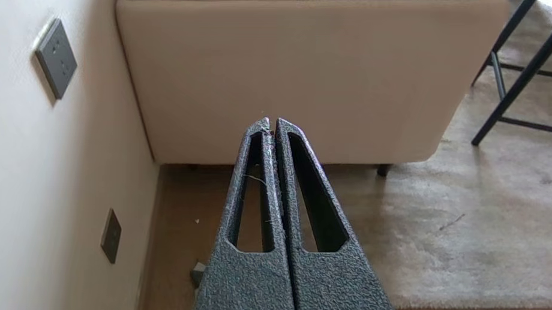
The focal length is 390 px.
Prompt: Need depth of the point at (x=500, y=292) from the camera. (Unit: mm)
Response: About 1127 millimetres.

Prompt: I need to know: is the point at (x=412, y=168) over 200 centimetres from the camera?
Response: Nope.

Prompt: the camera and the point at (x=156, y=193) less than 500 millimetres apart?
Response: Nope.

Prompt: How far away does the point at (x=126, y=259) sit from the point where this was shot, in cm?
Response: Looks like 86.6 centimetres.

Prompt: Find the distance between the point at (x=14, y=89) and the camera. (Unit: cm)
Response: The depth is 42.5 centimetres.

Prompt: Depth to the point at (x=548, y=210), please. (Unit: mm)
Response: 1318 millimetres from the camera.

